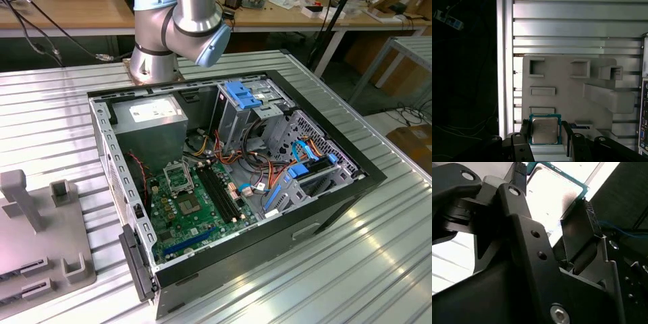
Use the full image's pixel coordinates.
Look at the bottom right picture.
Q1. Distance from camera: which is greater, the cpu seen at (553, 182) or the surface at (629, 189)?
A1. the surface at (629, 189)

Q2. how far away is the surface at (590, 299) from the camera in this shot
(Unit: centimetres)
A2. about 9.1 cm

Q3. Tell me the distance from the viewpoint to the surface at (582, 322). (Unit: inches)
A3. about 3.2 in

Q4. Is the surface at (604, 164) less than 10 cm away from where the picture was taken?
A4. nope

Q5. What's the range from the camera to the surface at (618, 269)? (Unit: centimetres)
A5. about 10.6 cm

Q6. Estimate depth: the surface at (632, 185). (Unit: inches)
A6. about 48.0 in

